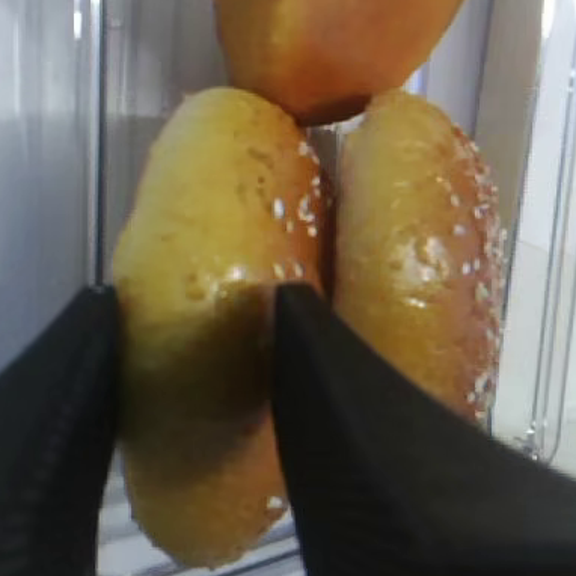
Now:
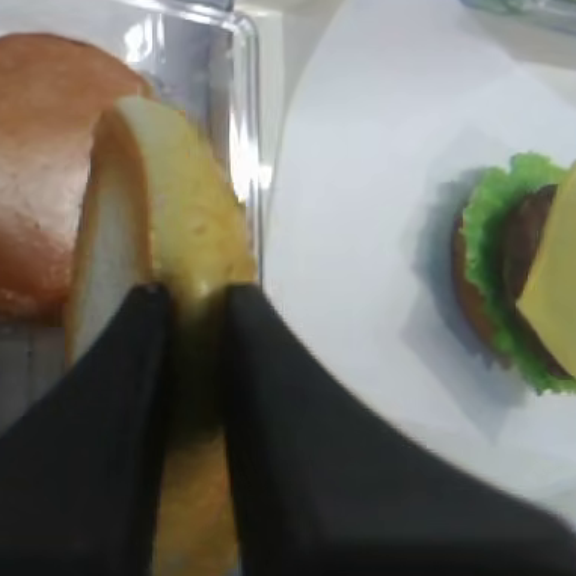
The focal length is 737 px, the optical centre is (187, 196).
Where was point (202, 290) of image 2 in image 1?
moved
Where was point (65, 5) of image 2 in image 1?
out of view
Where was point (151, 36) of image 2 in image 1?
out of view
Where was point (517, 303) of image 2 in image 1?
out of view
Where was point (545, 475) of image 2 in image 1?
out of view
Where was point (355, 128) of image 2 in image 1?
out of view
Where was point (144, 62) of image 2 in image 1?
out of view
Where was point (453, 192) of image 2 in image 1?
out of view
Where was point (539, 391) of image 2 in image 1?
out of view
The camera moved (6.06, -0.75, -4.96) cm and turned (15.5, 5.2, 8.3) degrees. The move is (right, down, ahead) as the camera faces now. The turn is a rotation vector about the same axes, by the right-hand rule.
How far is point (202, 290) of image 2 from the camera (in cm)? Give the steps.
Same point in image 1: it moved, so can't triangulate
Estimated depth ≈ 11.1 cm
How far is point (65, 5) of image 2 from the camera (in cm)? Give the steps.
Same point in image 1: out of view, so can't triangulate
Estimated depth ≈ 27.2 cm
